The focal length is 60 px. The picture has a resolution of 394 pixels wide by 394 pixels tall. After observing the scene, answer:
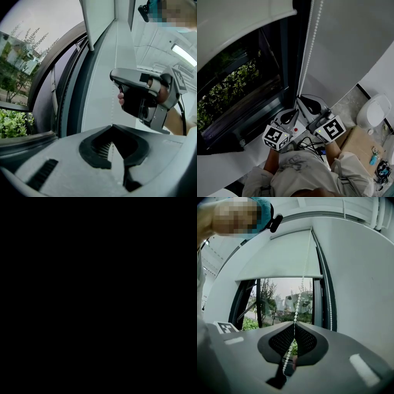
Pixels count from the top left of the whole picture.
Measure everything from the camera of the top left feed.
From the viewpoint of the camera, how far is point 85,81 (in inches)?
9.64

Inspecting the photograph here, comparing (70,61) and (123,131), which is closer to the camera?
(123,131)

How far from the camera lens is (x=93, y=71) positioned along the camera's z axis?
28.5cm

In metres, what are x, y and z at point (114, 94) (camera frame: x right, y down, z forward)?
(0.067, -0.015, 0.236)

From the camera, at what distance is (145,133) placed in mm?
56

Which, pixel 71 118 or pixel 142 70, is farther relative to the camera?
pixel 142 70

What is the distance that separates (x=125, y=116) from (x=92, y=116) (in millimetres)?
137

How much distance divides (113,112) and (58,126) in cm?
21.8

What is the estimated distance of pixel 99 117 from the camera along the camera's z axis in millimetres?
235

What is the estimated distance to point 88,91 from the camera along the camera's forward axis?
0.268 m

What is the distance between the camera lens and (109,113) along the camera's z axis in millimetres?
228

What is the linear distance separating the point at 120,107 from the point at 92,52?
31.6 centimetres

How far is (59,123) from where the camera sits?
190 millimetres

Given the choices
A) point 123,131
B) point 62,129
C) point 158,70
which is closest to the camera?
point 123,131

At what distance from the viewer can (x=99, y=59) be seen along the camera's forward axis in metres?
0.295

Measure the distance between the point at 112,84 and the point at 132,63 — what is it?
0.518 feet

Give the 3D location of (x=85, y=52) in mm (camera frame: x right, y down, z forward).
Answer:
(-72, -228, 245)

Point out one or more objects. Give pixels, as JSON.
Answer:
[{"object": "faint chain", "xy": [116, 49]}]
